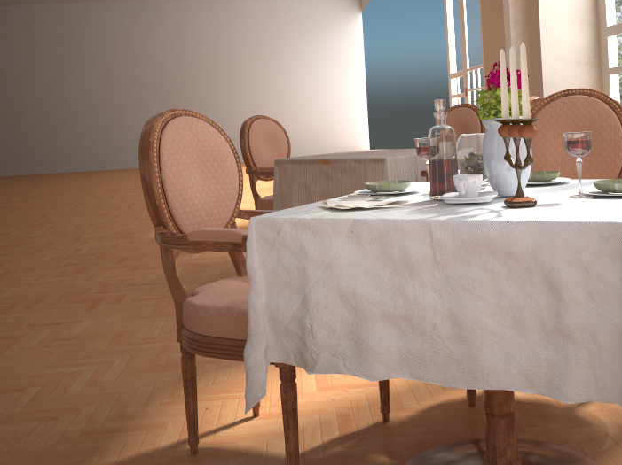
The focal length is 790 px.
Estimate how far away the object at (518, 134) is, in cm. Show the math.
Opposite edges: (520, 45), (520, 207)
True size ≈ 32.3 cm
Size in the image = 207 - 45 = 162 px
Depth = focal length · true size / size in the image = 790 · 32.3 / 162 = 157.5 cm
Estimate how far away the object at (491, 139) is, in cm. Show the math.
Opposite edges: (496, 62), (510, 196)
True size ≈ 30.0 cm
Size in the image = √((510 - 496)² + (196 - 62)²) = 135 px
Depth = focal length · true size / size in the image = 790 · 30.0 / 135 = 175.6 cm
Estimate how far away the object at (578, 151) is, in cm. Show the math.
Opposite edges: (577, 131), (581, 197)
True size ≈ 13.7 cm
Size in the image = √((581 - 577)² + (197 - 131)²) = 66 px
Depth = focal length · true size / size in the image = 790 · 13.7 / 66 = 164.0 cm
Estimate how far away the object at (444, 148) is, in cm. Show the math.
Opposite edges: (437, 99), (440, 198)
True size ≈ 22.3 cm
Size in the image = √((440 - 437)² + (198 - 99)²) = 99 px
Depth = focal length · true size / size in the image = 790 · 22.3 / 99 = 177.9 cm
